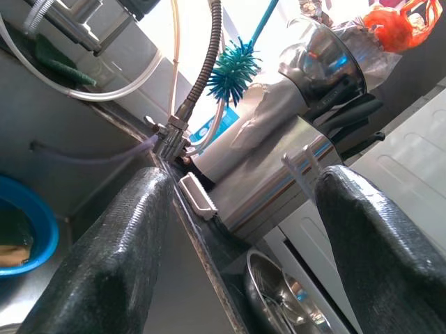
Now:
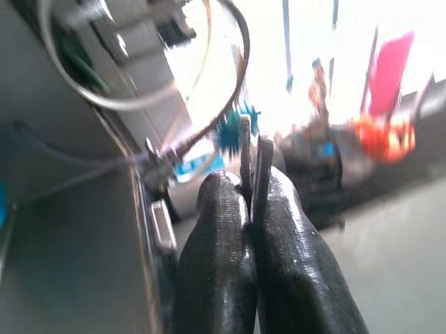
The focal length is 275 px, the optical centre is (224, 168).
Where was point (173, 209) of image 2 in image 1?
[204, 177]
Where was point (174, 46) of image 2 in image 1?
[145, 15]
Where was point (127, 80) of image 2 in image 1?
[110, 66]
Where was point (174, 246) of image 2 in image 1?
[215, 210]
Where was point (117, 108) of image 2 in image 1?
[114, 97]
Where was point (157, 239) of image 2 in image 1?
[195, 209]
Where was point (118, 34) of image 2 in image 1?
[83, 23]
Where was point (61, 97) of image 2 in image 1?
[59, 106]
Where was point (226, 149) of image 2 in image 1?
[231, 97]
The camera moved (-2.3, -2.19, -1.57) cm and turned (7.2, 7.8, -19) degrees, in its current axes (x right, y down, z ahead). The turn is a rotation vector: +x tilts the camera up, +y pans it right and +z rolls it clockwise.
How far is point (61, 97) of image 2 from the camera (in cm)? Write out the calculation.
Match in image 1: (59, 106)
Lens distortion: small
With the camera's turn undone = (59, 106) rotated by (-7.2, -7.8, 19) degrees = (37, 78)
Disparity in x = 37 - 61 = -24 px
Pixels from centre = 37 - 224 = -187 px
Depth = (focal length × move right - pixels from centre × move ahead) / disparity = (275 × (-2.3) - (-187) × (-1.57)) / (-24) = (-632.5 - 293.59) / (-24) = -926.09 / (-24) = 38.6 cm
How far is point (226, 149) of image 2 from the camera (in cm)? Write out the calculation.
Match in image 1: (231, 97)
Lens distortion: small
With the camera's turn undone = (231, 97) rotated by (-7.2, -7.8, 19) degrees = (211, 132)
Disparity in y = 132 - 149 = -17 px
Pixels from centre = 132 - 168 = -36 px
Depth = (focal length × move down - pixels from centre × move ahead) / disparity = (275 × (-2.19) - (-36) × (-1.57)) / (-17) = (-602.25 - 56.52) / (-17) = -658.77 / (-17) = 38.8 cm
